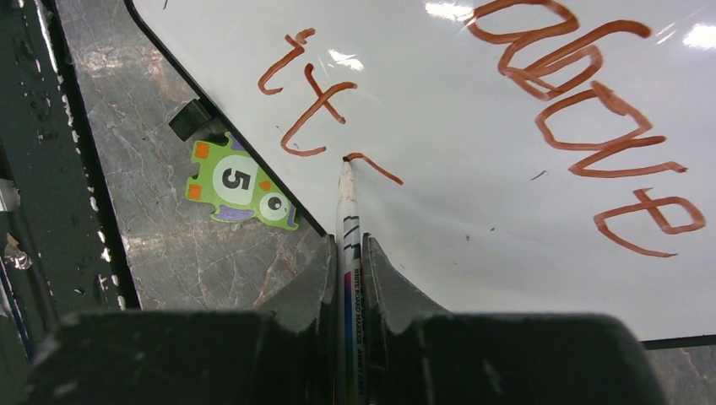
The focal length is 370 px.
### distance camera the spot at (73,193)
22.0 cm

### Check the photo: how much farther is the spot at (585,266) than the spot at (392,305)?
8.4 cm

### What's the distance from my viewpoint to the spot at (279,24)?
15.9 cm

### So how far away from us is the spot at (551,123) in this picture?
13.6 cm

